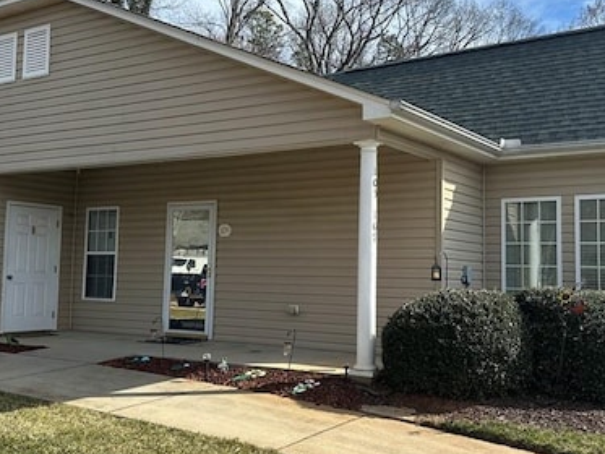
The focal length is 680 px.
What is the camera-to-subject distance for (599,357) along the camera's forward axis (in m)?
6.28

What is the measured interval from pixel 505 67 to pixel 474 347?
6.74 m

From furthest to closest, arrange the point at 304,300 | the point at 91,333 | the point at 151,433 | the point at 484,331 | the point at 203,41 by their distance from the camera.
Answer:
the point at 91,333 → the point at 304,300 → the point at 203,41 → the point at 484,331 → the point at 151,433

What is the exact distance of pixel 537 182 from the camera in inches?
366

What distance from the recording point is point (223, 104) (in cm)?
821

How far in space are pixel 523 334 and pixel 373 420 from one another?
71.1 inches

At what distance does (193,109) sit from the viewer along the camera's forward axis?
334 inches

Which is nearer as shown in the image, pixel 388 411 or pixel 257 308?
pixel 388 411

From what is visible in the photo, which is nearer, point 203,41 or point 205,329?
point 203,41

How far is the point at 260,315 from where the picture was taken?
1027 centimetres

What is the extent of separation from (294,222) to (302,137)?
264 centimetres

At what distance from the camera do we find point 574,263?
9002mm

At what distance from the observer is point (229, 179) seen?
422 inches

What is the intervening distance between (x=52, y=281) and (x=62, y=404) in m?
6.18

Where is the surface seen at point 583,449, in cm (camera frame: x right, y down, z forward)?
(206, 164, 500)

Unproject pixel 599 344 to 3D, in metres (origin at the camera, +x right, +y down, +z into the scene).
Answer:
(2.75, 1.09, 6.28)

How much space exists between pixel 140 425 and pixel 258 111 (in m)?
3.85

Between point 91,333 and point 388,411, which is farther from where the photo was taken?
point 91,333

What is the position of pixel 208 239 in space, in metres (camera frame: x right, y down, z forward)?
(-1.48, 0.19, 10.89)

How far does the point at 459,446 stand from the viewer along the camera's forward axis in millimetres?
5211

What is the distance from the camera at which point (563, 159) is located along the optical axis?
9.06 metres

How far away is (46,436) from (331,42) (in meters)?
27.1

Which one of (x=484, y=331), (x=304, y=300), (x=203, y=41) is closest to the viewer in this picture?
(x=484, y=331)
